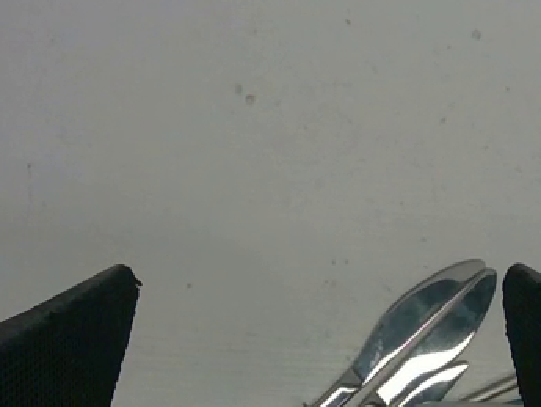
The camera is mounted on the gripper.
Measured from the camera, the point at (39, 206) is 38 centimeters away.
The direct distance between the point at (198, 249) and the point at (167, 264) works out to 2 centimeters.
The distance between the lens and the point at (198, 249) is 38 centimeters.
From the lens, the point at (167, 264) is about 37 centimeters away.
By my estimate, the point at (165, 156) is 40 centimeters from the camera.
Along the camera's viewing axis, the point at (370, 278) is 37 centimeters out.
